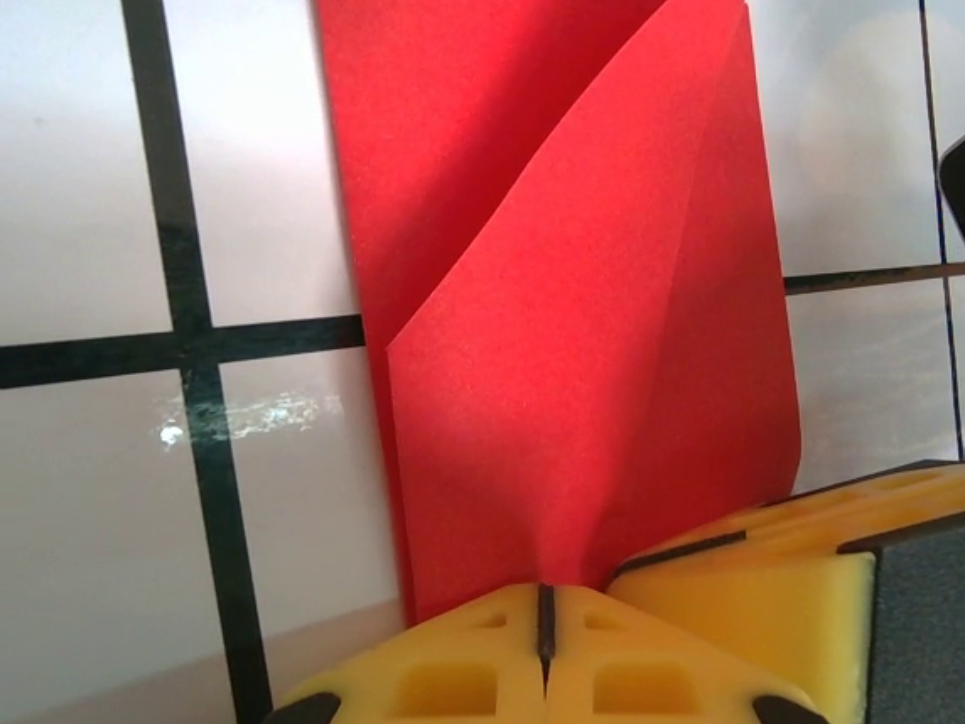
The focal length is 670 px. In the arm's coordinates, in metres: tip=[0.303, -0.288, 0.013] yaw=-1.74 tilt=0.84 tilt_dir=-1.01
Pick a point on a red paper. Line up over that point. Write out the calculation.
Red paper: pixel (555, 304)
Spot straight below the gripper: (524, 612)
Offset right in the image ~ 0.004 m
Offset up in the image ~ 0.045 m
Image right, in the arm's axes = (cos(yaw), sin(yaw)) = (cos(-1.74), sin(-1.74)) = (-0.168, -0.986)
Image up, in the arm's axes = (-sin(yaw), cos(yaw)) = (0.986, -0.168)
Move = offset right * image right + offset up * image up = 0.004 * (-0.168, -0.986) + 0.045 * (0.986, -0.168) = (0.044, -0.012) m
Goal = tip + move = (0.303, -0.288) + (0.044, -0.012) = (0.347, -0.300) m
Distance to move = sqrt(0.044**2 + (-0.012)**2) = 0.046 m
Lined up to begin with (within 0.02 m)? 0.046 >= 0.02, so no
